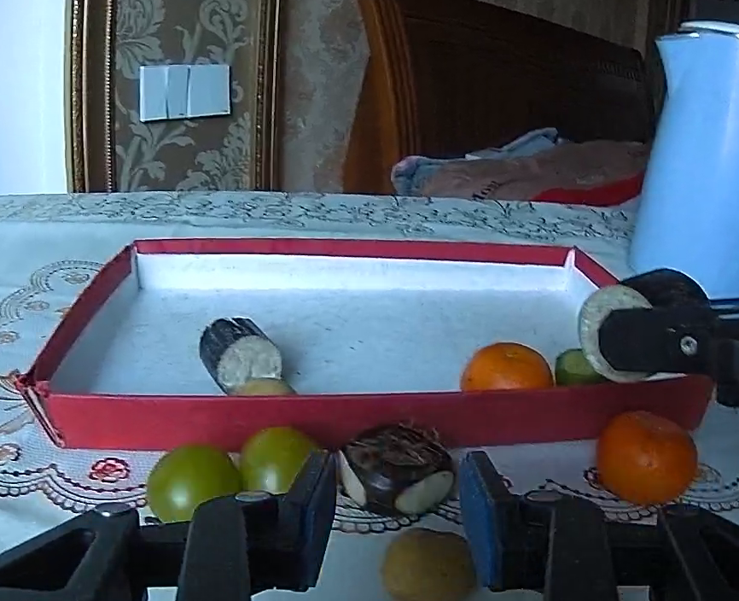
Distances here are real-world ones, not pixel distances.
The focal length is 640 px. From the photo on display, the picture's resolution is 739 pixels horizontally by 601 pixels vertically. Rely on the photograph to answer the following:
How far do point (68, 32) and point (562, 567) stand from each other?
961 mm

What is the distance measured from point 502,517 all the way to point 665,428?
6.75 inches

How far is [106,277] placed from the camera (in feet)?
1.175

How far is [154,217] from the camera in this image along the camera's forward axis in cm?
60.1

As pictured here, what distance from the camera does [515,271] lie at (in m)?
0.445

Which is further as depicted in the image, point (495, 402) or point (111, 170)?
point (111, 170)

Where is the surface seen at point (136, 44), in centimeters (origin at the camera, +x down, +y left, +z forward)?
(-39.8, 36.6, 89.5)

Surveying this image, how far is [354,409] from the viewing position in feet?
0.829

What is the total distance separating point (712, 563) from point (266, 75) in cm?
114.9

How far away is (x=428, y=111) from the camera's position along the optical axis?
1.347 m

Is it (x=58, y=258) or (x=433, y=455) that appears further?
(x=58, y=258)

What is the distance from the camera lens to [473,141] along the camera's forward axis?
4.918 feet

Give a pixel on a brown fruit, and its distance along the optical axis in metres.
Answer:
[397,479], 0.224 metres

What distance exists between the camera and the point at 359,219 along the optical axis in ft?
2.042

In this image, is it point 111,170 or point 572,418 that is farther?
point 111,170

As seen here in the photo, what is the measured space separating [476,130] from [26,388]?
1.402 metres

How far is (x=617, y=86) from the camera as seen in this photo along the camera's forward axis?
2278 millimetres

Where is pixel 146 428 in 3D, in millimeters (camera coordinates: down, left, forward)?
(52, 91, 247)
